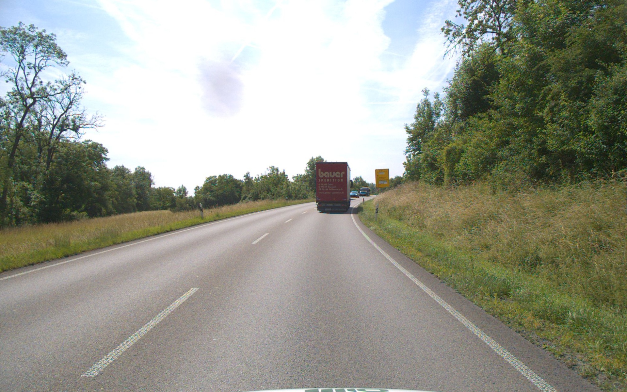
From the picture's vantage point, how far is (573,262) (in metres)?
9.82

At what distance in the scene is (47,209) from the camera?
57.0m

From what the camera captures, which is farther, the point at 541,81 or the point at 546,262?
the point at 541,81

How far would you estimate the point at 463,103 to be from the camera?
3088cm

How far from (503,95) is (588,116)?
28.2ft

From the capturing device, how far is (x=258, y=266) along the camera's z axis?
11343mm

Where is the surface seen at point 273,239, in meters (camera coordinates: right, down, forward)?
(-1.52, 1.49, 17.78)

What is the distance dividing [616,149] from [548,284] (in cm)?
630

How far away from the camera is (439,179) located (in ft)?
112

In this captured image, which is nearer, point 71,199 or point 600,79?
point 600,79

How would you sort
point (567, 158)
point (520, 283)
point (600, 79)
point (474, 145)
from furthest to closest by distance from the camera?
point (474, 145) > point (567, 158) > point (600, 79) > point (520, 283)

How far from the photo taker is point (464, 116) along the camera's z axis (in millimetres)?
31924

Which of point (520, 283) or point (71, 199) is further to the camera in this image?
point (71, 199)

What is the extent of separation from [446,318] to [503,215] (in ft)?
26.1

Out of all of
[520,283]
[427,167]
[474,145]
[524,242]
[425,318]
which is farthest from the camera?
[427,167]

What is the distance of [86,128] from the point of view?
63594 millimetres

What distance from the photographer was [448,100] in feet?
107

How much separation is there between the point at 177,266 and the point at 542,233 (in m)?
7.98

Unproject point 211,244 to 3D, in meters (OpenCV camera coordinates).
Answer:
(-3.29, 1.50, 16.18)

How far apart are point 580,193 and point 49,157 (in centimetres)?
6174

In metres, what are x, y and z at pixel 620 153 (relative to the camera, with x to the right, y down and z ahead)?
(7.48, -0.93, 13.06)

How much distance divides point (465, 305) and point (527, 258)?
4527mm

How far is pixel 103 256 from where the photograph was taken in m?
13.1
